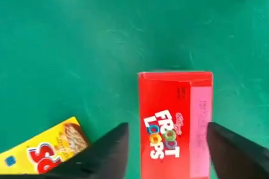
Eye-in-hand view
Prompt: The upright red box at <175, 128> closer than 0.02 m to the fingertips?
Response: Yes.

